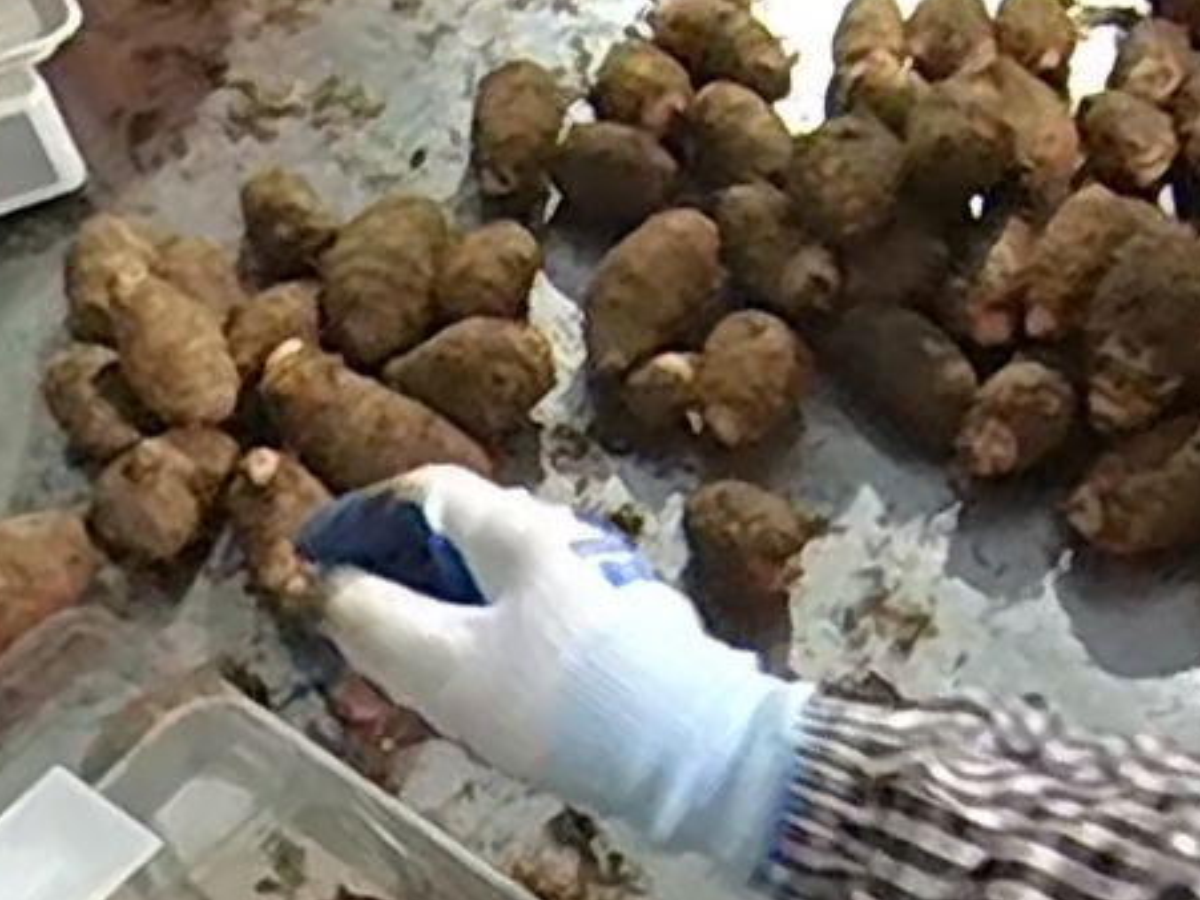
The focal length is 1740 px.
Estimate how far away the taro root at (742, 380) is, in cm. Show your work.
Endpoints: (749, 308), (749, 448)
Real size ≈ 6.5 cm
Apparent size = 448 - 308 = 140 px
Distance = focal length · real size / apparent size = 1740 · 6.5 / 140 = 80.8 cm
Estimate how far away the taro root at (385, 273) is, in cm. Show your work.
Endpoints: (382, 197), (381, 368)
Real size ≈ 8.2 cm
Apparent size = √((382 - 381)² + (368 - 197)²) = 171 px
Distance = focal length · real size / apparent size = 1740 · 8.2 / 171 = 83.4 cm
